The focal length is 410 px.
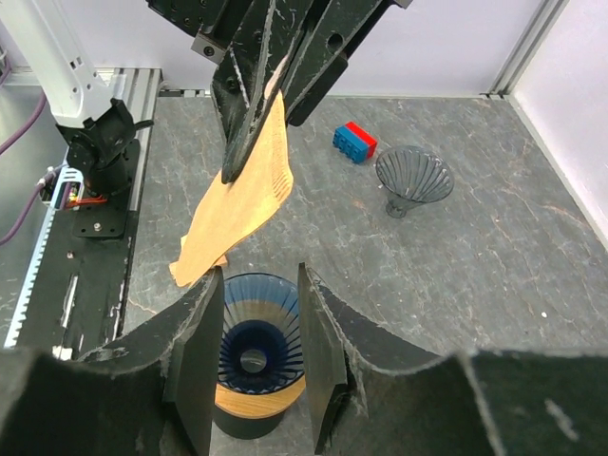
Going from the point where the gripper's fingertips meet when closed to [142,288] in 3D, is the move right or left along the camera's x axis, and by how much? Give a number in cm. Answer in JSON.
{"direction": "left", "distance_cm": 19.5}

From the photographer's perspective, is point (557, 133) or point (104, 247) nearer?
point (104, 247)

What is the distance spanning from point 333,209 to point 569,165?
0.440m

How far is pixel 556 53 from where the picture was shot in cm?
79.6

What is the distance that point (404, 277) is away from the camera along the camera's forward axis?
1.912 feet

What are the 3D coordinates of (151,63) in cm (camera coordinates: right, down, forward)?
(-30.4, -32.8, 78.9)

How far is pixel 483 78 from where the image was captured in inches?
35.91

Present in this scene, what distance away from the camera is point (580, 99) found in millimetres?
745

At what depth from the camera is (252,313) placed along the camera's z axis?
13.98 inches

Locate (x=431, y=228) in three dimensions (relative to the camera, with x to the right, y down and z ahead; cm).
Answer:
(19.1, 0.1, 64.2)

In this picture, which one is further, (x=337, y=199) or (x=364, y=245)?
(x=337, y=199)

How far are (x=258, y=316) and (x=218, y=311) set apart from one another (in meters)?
0.236

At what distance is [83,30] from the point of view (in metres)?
0.718

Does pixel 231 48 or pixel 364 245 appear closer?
pixel 231 48

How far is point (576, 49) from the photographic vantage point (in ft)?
2.470

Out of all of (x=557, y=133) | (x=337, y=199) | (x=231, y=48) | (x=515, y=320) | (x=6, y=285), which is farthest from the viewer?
(x=557, y=133)

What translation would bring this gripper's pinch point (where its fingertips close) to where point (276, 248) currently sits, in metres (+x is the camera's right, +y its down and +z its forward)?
(-0.024, 0.012, 0.434)

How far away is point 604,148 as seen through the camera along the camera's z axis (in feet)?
2.305

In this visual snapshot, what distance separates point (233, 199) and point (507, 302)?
52.4 cm

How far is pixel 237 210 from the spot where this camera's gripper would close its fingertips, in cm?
2.8

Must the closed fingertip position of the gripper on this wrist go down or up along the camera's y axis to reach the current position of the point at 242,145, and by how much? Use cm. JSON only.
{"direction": "up", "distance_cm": 5.3}

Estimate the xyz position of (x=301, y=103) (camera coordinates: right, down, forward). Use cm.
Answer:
(-0.2, -7.3, 24.0)

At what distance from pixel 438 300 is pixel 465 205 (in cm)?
19.0

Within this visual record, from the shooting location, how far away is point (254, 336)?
36.3 centimetres

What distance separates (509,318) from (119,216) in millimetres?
552

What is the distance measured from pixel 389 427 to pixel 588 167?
2.715ft

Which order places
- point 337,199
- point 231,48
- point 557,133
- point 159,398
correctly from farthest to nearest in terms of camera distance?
point 557,133, point 337,199, point 231,48, point 159,398
